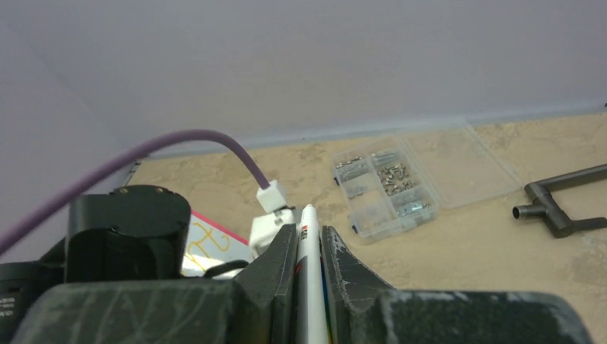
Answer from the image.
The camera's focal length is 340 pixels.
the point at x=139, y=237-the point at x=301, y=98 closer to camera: The point at x=139, y=237.
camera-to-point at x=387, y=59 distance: 24 inches.
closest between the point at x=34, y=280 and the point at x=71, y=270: The point at x=71, y=270.
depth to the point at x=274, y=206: 10 inches.
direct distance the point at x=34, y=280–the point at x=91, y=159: 30 inches.
